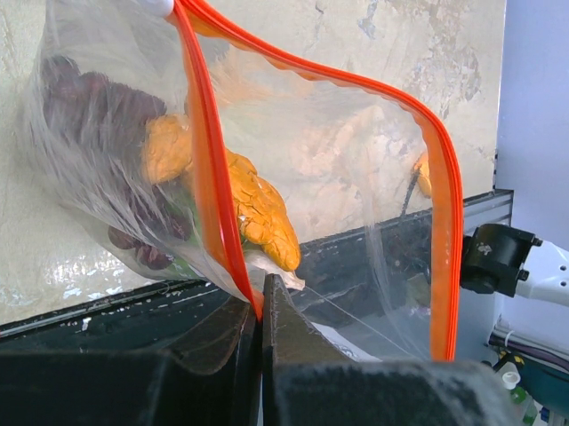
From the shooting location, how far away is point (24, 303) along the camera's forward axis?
0.929ft

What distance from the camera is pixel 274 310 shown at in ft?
0.33

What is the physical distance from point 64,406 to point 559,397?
986mm

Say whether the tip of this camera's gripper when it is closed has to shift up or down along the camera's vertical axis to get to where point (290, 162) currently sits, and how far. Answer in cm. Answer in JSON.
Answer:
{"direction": "up", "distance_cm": 7.9}

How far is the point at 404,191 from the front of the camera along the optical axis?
0.55m

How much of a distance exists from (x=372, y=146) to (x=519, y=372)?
2.174 feet

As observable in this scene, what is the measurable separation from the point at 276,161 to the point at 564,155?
56.1 centimetres

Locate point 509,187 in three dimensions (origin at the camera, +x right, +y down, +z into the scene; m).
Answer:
(0.443, -0.050, 0.748)

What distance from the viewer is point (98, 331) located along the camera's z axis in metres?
0.32

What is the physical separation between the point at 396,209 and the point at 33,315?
0.44 meters

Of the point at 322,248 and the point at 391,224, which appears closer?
the point at 322,248

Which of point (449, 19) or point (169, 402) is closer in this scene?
point (169, 402)

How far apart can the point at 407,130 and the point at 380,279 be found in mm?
212

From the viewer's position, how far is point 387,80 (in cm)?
49.1

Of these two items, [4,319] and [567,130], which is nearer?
[4,319]

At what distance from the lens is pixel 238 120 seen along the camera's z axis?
1.226ft

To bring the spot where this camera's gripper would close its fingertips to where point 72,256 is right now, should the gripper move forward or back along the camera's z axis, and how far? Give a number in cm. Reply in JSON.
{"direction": "forward", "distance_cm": 15.1}

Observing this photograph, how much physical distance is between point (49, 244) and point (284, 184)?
0.749 feet

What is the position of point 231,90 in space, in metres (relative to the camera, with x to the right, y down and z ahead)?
(-0.049, -0.114, 0.359)

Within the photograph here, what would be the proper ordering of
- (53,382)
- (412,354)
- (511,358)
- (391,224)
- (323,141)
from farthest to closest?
(511,358)
(412,354)
(391,224)
(323,141)
(53,382)

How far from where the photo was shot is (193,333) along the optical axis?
0.284 feet

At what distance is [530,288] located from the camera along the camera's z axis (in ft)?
1.46

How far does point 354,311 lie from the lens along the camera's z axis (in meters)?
0.51

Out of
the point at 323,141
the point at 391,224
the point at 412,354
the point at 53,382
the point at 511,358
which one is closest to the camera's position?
the point at 53,382

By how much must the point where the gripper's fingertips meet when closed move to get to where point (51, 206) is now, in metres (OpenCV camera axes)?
(-0.167, -0.030, 0.137)

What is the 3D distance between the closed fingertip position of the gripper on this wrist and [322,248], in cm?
32.1

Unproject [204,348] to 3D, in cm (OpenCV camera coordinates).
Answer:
(-1.6, 2.7, 7.6)
